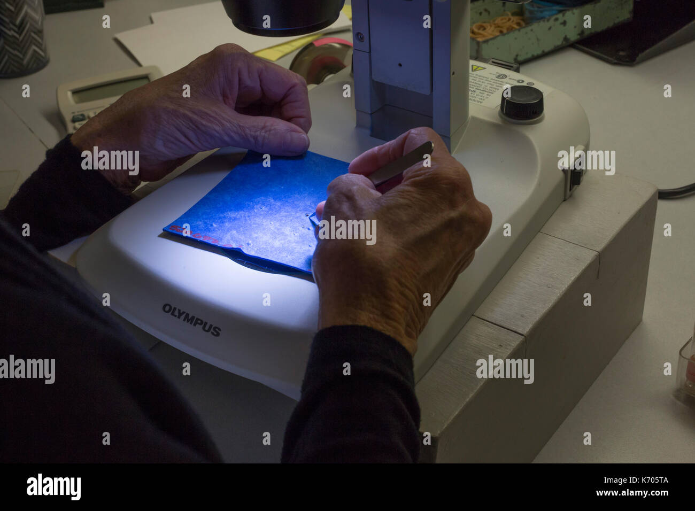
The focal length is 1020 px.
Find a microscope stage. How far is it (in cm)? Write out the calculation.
Position in the image: (292, 308)
Edges: (115, 308), (587, 145)
Size in pixels = √((587 − 115)² + (308 − 145)²) = 499 px
True size ≈ 37.5 cm
Distance = focal length × true size ÷ size in pixels = 1020 × 37.5 ÷ 499 = 76.7 cm
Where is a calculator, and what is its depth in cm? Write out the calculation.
Position in the image: (99, 93)
Edges: (60, 110), (157, 67)
Size in pixels = √((157 − 60)² + (110 − 67)²) = 106 px
True size ≈ 11.8 cm
Distance = focal length × true size ÷ size in pixels = 1020 × 11.8 ÷ 106 = 113.5 cm
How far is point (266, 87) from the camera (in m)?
0.88
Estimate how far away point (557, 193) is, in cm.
80.8
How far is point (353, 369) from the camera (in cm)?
64.4
